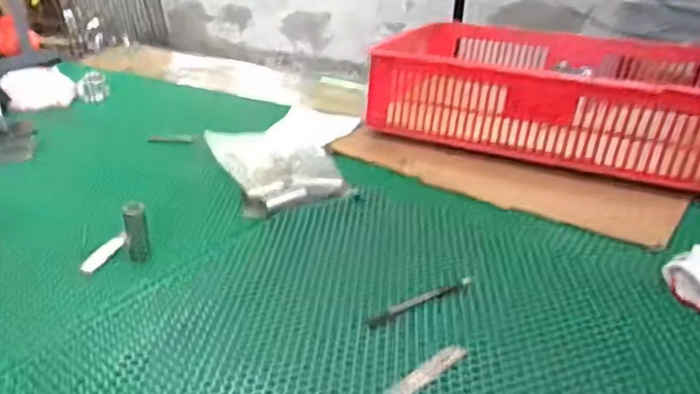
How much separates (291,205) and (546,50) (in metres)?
0.696

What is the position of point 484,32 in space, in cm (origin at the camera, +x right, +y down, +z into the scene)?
(28.2, -35.4, 132.0)

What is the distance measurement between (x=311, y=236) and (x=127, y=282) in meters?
0.255

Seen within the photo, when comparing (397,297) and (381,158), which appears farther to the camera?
(381,158)

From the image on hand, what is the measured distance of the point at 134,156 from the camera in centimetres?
102.2

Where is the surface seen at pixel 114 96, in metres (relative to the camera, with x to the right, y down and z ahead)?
(-0.559, -0.237, 1.290)

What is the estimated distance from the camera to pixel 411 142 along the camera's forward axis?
3.514 feet

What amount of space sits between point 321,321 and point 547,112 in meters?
0.526

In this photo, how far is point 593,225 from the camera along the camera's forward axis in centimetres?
83.1

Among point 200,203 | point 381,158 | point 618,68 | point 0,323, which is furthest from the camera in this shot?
point 618,68

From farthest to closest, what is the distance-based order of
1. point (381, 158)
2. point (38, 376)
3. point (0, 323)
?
point (381, 158)
point (0, 323)
point (38, 376)

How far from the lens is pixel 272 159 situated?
88.0 cm

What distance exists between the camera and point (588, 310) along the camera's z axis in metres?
0.668

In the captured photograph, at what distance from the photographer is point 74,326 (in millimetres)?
575

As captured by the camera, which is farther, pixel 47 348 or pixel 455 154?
pixel 455 154

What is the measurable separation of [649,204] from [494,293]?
0.336 meters

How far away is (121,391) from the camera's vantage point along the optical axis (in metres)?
0.505

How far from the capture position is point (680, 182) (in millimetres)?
879

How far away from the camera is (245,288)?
67.0 centimetres

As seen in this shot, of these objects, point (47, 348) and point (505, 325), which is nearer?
point (47, 348)

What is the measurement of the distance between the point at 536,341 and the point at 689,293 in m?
0.180

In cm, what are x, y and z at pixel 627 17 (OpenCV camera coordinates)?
(82.3, -53.5, 191.4)

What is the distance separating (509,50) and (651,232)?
57.4 cm
